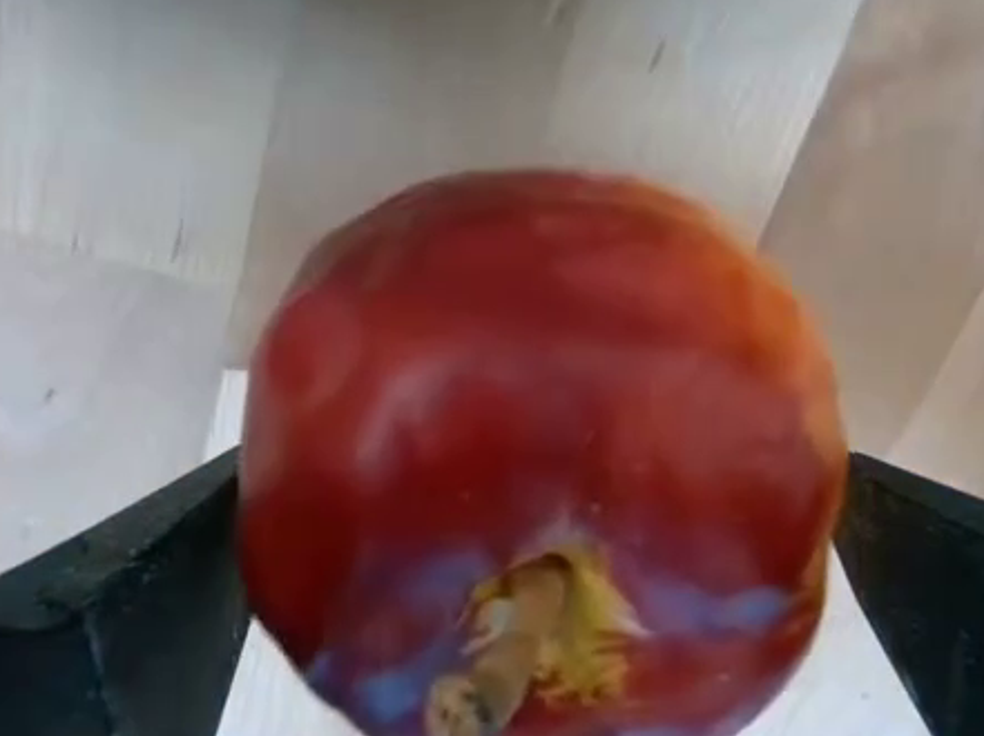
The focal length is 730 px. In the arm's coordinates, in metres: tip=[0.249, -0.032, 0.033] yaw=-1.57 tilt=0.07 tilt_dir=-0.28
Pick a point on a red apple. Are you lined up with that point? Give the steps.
Red apple: at (543, 469)
Going straight down, the gripper lands at: (564, 497)
Gap right in the picture: about -0.006 m
Gap up in the picture: about 0.019 m
Picture right, in the arm's axes = (cos(yaw), sin(yaw)) = (cos(-1.57), sin(-1.57)) = (0.001, -1.000)
Picture up, in the arm's axes = (-sin(yaw), cos(yaw)) = (1.000, 0.001)
Move = gap right * picture right + gap up * picture up = -0.006 * (0.001, -1.000) + 0.019 * (1.000, 0.001) = (0.019, 0.006) m
Goal = tip + move = (0.249, -0.032) + (0.019, 0.006) = (0.268, -0.026) m
Length of the move = sqrt(0.019^2 + 0.006^2) = 0.01992 m
Lined up (within 0.02 m)? 0.01992 < 0.02, so yes
